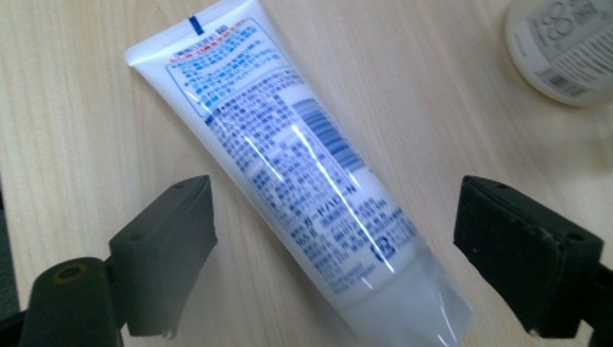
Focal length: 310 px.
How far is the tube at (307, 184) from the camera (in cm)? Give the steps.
Actual size ~ 3.9 cm
Opposite edges: (265, 220), (351, 147)
Size in pixels = sqrt((351 - 265)**2 + (220 - 147)**2) = 113 px
Distance from the camera = focal length * actual size / size in pixels = 310 * 3.9 / 113 = 10.7 cm
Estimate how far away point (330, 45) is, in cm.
14.8
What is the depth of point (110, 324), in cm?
4.9
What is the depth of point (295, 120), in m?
0.109
